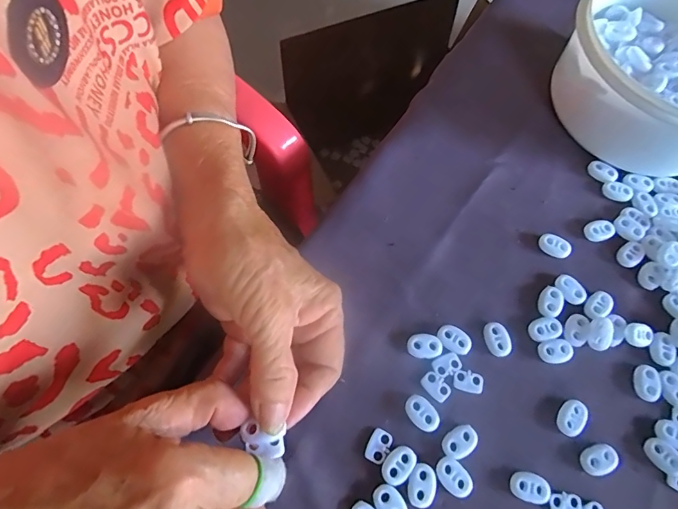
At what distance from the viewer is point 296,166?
0.393m

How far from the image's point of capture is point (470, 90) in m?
0.386

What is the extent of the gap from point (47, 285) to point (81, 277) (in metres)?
0.016

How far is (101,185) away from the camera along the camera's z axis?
0.196 metres

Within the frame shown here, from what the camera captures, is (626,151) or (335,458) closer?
(335,458)

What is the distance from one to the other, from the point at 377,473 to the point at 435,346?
8.4cm

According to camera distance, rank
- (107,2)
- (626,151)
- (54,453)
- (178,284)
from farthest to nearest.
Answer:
1. (626,151)
2. (178,284)
3. (107,2)
4. (54,453)

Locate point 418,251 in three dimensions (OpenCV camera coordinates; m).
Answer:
(0.057, -0.002, 0.316)

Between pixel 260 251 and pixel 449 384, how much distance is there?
0.151m

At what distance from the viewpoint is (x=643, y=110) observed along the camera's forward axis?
0.293 meters

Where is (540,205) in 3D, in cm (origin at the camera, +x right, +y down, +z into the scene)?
(15.5, -3.8, 33.8)

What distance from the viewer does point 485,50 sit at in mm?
399

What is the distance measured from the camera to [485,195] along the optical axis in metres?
0.337

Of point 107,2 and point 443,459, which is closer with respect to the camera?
point 107,2

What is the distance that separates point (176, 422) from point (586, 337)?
0.257m

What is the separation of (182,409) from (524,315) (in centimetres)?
22.4

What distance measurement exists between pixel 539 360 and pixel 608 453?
0.063m

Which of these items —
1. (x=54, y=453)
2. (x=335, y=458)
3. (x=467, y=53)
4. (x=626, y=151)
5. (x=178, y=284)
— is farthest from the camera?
(x=467, y=53)

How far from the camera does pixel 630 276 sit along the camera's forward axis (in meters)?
0.317

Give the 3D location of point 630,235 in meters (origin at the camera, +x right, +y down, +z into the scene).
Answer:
(0.216, -0.014, 0.326)

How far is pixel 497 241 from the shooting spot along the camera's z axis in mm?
324

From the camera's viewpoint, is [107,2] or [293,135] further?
[293,135]

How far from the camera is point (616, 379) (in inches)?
11.32
